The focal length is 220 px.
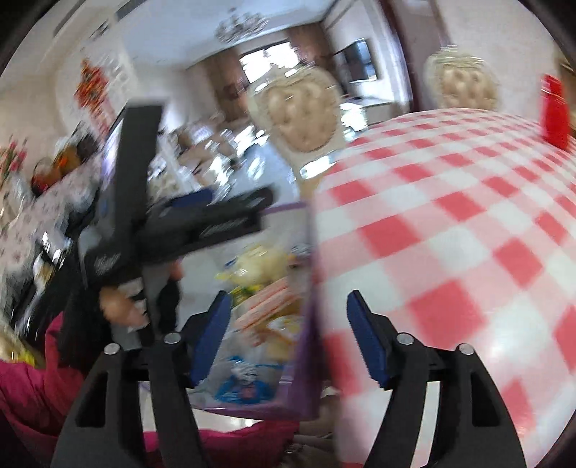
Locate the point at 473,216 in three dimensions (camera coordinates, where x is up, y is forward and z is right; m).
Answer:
(0.027, 0.197, 0.222)

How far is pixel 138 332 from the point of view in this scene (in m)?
0.132

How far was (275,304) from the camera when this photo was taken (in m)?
0.302

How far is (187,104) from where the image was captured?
142.78 inches

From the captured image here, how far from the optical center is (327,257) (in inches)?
9.15

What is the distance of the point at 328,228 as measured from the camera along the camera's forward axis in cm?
27.0

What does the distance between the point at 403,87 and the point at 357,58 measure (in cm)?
135.1

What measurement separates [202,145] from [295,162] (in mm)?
2070

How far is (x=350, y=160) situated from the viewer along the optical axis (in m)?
0.410

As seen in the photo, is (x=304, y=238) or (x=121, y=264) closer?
(x=121, y=264)

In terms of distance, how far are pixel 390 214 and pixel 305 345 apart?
18.1 cm

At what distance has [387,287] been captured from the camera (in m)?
0.179

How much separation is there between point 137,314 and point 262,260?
0.251m

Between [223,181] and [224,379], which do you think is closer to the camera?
[224,379]

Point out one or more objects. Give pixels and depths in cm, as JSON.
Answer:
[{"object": "white-and-blue packet", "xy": [245, 382], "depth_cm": 21.5}]

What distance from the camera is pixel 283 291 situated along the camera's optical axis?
31.2 cm

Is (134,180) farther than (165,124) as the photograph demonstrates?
No

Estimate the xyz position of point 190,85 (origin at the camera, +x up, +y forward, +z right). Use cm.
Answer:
(345.3, 375.4, -219.5)
